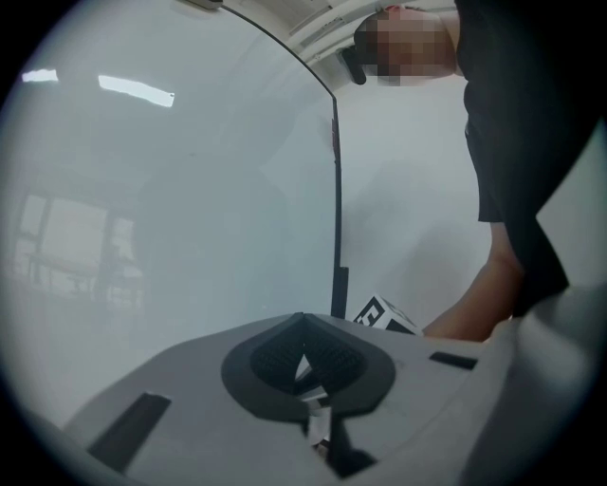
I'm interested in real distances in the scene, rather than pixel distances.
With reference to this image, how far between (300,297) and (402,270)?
0.462 meters

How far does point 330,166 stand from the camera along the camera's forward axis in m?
0.296

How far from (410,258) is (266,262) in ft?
1.742

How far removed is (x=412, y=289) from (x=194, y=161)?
64.6 centimetres

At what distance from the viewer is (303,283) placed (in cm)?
21.3

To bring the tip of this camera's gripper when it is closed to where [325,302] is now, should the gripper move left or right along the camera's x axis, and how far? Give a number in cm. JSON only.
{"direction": "right", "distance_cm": 3.3}

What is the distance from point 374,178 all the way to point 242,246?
2.243 feet

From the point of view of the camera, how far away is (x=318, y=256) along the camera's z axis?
243 mm

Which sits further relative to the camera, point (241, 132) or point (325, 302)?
point (325, 302)

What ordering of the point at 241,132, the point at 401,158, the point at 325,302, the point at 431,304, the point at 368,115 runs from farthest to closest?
the point at 368,115 > the point at 401,158 > the point at 431,304 > the point at 325,302 > the point at 241,132

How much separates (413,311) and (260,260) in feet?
1.843

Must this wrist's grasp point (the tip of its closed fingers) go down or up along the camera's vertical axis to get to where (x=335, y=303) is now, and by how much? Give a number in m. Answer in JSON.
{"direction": "down", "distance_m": 0.069}

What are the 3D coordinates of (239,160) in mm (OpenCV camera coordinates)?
(-75, -96, 145)

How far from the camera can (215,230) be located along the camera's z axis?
0.415 ft

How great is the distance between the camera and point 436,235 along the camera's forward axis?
0.406 m

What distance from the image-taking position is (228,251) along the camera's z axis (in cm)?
13.5

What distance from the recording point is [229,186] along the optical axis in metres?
0.138

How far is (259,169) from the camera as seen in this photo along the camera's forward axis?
16.5 centimetres

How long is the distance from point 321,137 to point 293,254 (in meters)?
0.277

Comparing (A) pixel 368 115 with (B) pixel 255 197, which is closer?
(B) pixel 255 197

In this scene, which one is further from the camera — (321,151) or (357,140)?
(357,140)

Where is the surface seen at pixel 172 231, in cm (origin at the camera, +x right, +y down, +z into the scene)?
(-11.3, -1.0, 9.7)

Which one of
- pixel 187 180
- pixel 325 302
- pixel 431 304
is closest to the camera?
pixel 187 180

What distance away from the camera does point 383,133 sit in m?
0.595

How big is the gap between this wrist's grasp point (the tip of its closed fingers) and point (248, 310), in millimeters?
82

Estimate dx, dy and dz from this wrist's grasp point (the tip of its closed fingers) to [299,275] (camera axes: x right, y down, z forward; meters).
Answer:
(-0.015, -0.005, 0.097)

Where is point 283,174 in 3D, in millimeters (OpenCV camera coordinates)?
(-30, -100, 194)
